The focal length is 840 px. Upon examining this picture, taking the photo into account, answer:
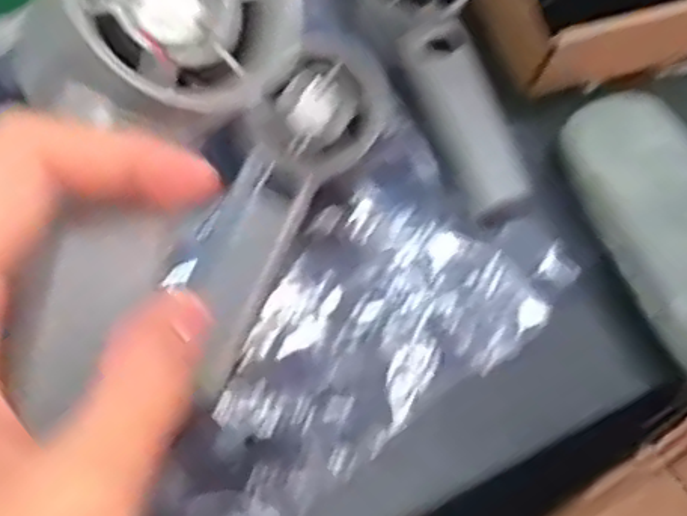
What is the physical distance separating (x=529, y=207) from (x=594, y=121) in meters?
0.06

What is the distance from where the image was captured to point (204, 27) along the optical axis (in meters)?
0.20

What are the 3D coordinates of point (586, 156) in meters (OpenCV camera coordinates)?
(0.124, -0.052, 0.437)

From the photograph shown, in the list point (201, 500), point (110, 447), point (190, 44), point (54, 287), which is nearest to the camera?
point (110, 447)

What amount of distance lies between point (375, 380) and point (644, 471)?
53.3cm

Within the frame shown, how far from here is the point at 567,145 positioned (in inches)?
17.43

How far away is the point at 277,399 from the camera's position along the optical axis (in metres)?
0.37

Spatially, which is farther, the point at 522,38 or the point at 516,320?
the point at 522,38

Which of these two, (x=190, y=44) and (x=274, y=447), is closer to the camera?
(x=190, y=44)

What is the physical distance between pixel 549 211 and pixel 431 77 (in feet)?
0.30

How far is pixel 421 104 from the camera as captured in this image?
1.466 feet

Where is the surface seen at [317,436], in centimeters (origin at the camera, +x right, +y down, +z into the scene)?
(-1.2, 7.9, 37.3)

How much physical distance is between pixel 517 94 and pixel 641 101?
0.06 m

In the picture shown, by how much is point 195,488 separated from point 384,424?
0.09 metres

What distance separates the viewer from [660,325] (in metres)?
0.41

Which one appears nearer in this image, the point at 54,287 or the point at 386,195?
the point at 54,287

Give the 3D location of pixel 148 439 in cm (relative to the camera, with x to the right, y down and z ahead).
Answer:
(-3.6, 3.4, 15.5)

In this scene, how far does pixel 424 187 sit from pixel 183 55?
25.4 centimetres

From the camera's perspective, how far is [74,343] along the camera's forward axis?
0.18m

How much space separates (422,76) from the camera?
446 mm

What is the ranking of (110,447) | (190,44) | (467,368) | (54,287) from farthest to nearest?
(467,368), (190,44), (54,287), (110,447)

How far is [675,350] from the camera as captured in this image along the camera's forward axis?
0.41m

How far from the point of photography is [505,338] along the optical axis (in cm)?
40.6
